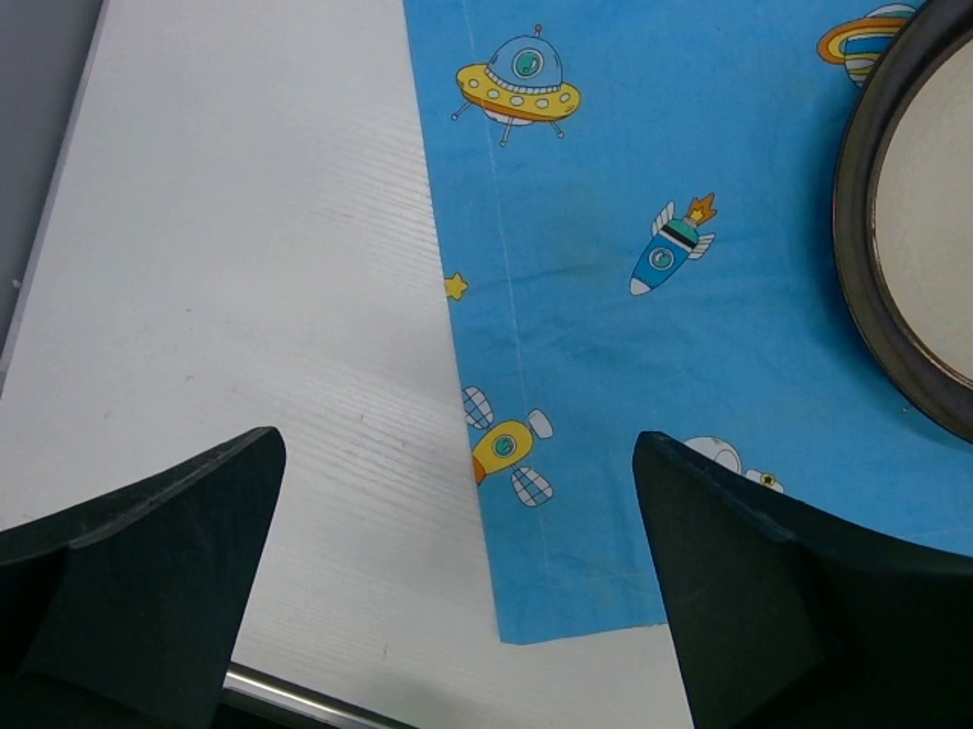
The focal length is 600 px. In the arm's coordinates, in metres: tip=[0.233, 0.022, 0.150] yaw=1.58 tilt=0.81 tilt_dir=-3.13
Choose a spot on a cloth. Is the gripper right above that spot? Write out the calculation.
Cloth: at (636, 236)
Where the gripper would land: (470, 389)
Gap right in the picture: about 0.077 m
Gap up in the picture: about 0.072 m
Picture right, in the arm's axes = (cos(yaw), sin(yaw)) = (cos(1.58), sin(1.58)) = (-0.009, 1.000)
Picture up, in the arm's axes = (-sin(yaw), cos(yaw)) = (-1.000, -0.009)
Move = gap right * picture right + gap up * picture up = 0.077 * (-0.009, 1.000) + 0.072 * (-1.000, -0.009) = (-0.073, 0.076) m
Target = tip + move = (0.233, 0.022) + (-0.073, 0.076) = (0.160, 0.098) m
Length of the move = sqrt((-0.073)^2 + 0.076^2) = 0.105 m
Lined up (within 0.02 m)? 0.105 >= 0.02, so no
